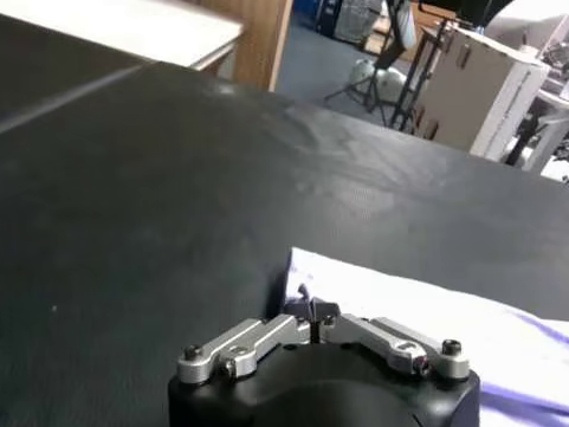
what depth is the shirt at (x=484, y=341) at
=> Around 10.5 inches.
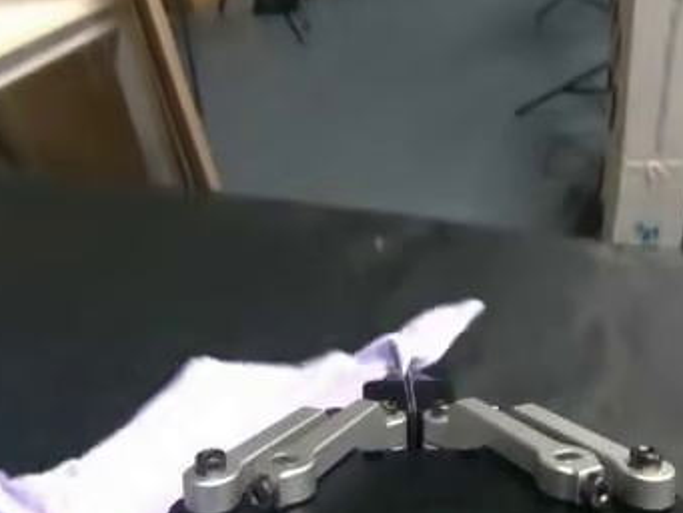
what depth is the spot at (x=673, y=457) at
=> Around 9.9 inches.
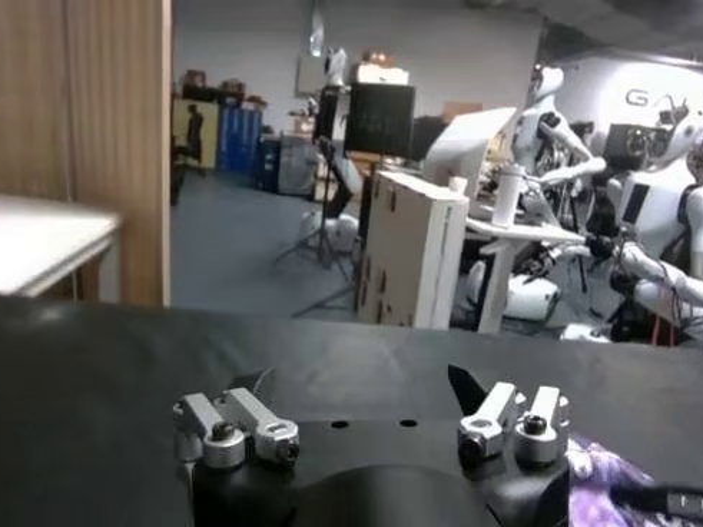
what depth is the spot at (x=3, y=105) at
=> Around 47.4 inches.
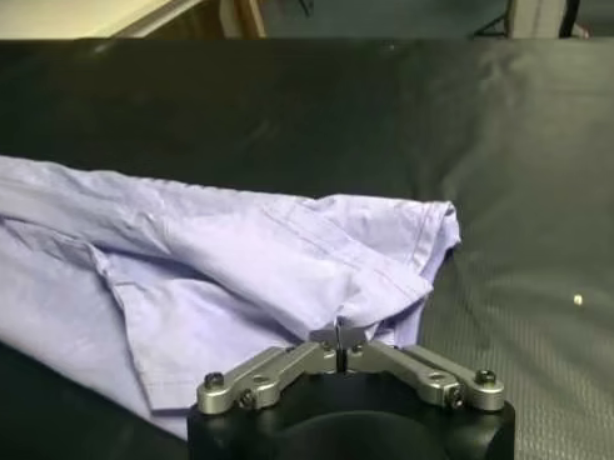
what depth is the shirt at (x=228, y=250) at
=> Around 11.2 inches.
